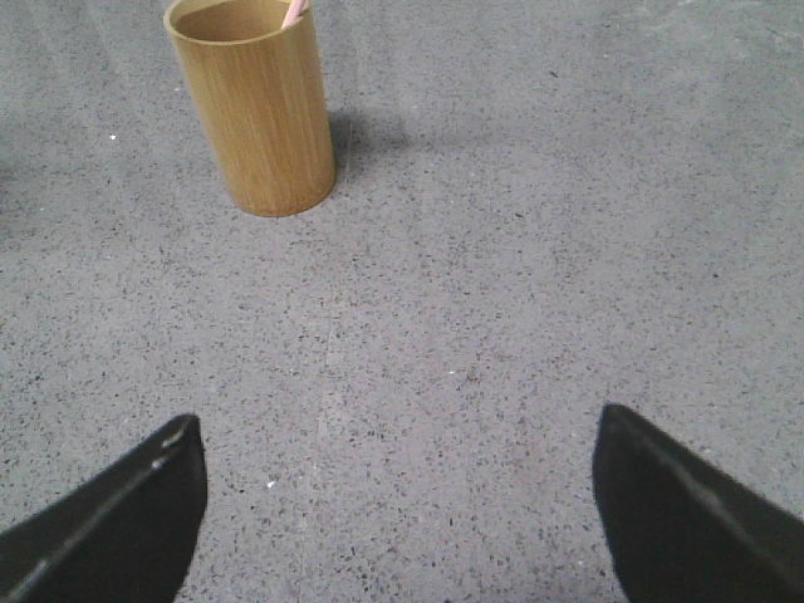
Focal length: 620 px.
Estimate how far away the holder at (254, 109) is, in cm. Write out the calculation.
Physical size ≈ 7.7 cm
Edges: (199, 114), (323, 90)
Size in pixels = √((323 − 199)² + (114 − 90)²) = 126 px
Distance = focal length × physical size ÷ size in pixels = 620 × 7.7 ÷ 126 = 37.9 cm
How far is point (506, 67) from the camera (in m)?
0.542
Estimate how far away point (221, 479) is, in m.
0.314
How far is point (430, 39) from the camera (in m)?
0.577
